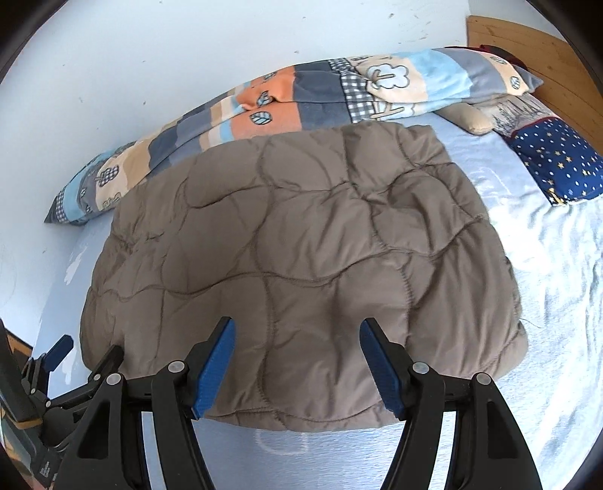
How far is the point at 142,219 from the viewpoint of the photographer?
0.827 ft

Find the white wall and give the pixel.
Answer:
(151,57)

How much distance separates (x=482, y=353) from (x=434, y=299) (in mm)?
53

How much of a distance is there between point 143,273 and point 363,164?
0.834 ft

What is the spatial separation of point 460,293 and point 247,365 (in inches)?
5.95

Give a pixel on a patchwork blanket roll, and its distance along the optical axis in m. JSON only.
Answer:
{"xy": [302, 94], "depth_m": 0.436}

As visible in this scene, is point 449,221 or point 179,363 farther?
point 449,221

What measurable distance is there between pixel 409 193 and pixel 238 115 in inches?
19.29

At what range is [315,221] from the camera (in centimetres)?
17.3

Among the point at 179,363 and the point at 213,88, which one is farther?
the point at 213,88

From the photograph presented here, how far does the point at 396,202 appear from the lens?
0.625 feet

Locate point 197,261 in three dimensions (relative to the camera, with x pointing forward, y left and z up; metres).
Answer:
(0.175, 0.080, -0.003)

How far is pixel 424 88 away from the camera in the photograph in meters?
0.340

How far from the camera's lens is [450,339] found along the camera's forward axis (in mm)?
115

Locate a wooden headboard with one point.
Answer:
(528, 49)

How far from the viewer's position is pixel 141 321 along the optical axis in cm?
17.2

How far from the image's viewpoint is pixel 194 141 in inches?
19.97

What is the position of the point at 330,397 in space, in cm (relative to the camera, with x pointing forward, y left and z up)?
(12.3, -2.0, -8.5)

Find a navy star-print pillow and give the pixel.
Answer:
[558,162]

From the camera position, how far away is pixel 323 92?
0.426 metres

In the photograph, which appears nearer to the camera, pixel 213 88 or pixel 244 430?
pixel 244 430
